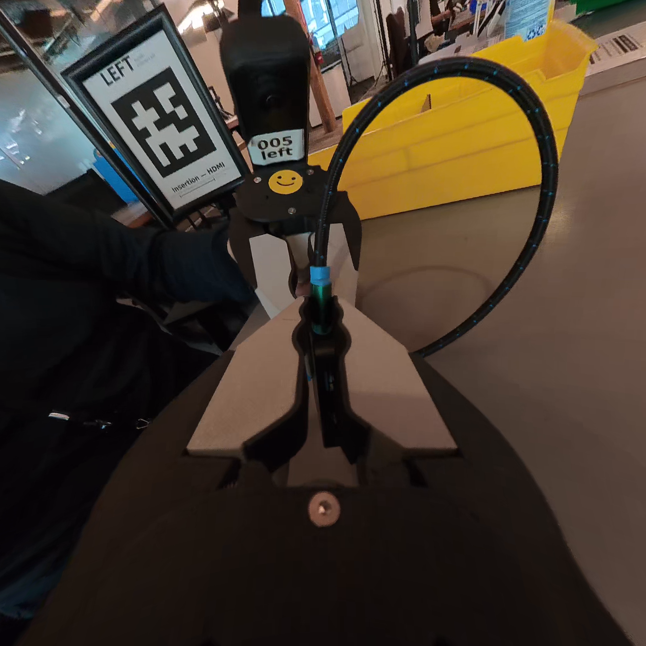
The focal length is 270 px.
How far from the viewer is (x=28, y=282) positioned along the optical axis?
30.0 centimetres

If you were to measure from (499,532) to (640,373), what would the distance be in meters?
0.167

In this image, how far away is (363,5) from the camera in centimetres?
485.8

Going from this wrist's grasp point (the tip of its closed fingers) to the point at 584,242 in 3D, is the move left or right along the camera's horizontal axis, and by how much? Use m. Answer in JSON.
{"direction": "right", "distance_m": 0.209}

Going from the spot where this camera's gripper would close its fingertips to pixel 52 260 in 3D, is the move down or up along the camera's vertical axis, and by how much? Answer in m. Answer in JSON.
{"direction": "up", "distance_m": 0.064}

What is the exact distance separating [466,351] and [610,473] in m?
0.088

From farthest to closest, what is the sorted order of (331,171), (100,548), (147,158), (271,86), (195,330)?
1. (195,330)
2. (147,158)
3. (271,86)
4. (331,171)
5. (100,548)

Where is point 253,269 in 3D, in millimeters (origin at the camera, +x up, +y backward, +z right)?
(35, -177, -46)

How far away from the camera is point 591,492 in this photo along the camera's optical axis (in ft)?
0.402

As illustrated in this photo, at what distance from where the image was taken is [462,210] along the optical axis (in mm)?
310

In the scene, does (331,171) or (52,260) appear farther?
(52,260)

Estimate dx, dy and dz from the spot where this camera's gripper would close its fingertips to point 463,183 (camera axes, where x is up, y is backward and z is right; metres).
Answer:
(0.143, -0.152, 0.158)

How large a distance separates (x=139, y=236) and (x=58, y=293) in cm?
13.9

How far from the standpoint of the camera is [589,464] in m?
0.129

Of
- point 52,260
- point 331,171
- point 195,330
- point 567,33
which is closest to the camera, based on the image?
point 331,171

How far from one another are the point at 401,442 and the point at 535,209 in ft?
1.011

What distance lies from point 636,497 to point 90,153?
13.259 feet

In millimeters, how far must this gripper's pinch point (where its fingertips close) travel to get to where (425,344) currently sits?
101

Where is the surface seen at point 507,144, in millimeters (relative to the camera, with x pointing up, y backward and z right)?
(174, -263, 179)

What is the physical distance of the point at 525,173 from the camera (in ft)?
0.917

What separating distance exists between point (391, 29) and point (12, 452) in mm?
4412

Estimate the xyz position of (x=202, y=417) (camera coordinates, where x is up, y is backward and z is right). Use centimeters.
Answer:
(-2.5, -7.1, -3.2)

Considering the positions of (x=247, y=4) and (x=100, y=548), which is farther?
(x=247, y=4)

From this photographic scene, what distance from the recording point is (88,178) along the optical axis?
1.697m

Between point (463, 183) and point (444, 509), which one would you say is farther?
point (463, 183)

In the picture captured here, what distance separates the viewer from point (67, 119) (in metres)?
2.599

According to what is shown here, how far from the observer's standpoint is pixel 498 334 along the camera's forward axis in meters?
0.191
